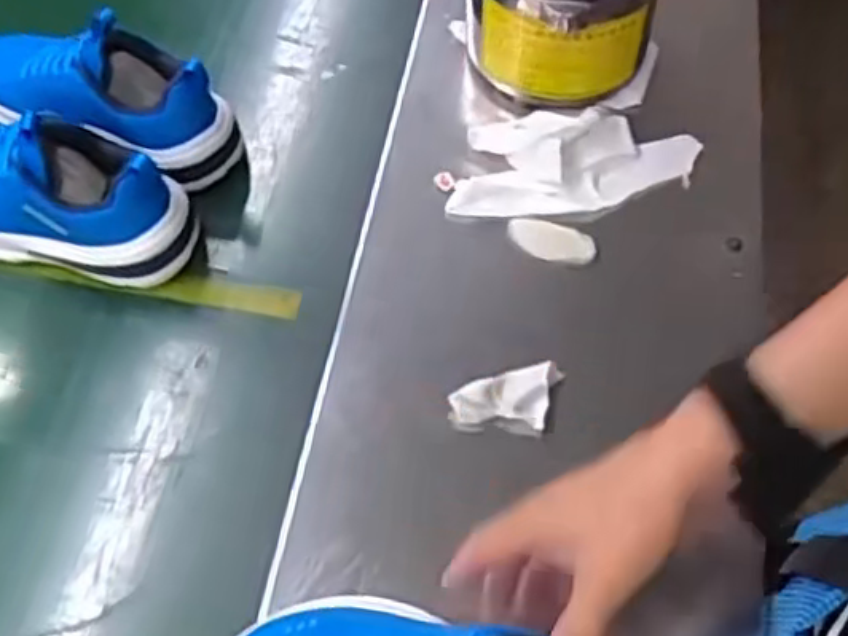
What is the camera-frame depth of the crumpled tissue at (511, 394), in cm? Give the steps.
Edge pixels: (447, 399), (552, 399)
Actual size across the line of sight: about 6.3 cm
Size in the image = 552 - 447 = 105 px
Focal length: about 970 px
Distance = focal length * actual size / size in the image = 970 * 6.3 / 105 = 58.2 cm
